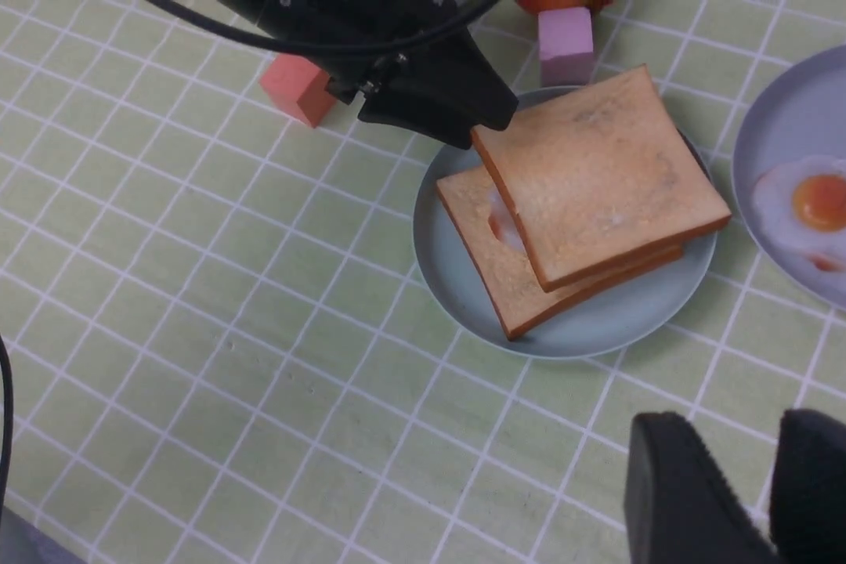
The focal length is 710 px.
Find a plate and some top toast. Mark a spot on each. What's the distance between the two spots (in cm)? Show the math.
Plate: at (834, 104), depth ~ 44.8 cm
Top toast: at (608, 193), depth ~ 41.2 cm
Offset across the image ~ 16.2 cm
Depth offset = 44.8 - 41.2 = 3.6 cm
Distance = sqrt(offset across the image**2 + depth offset**2) = sqrt(16.2**2 + 3.6**2) = 16.6 cm
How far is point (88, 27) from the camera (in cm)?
60.6
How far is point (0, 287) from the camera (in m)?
0.527
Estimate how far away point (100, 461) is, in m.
0.462
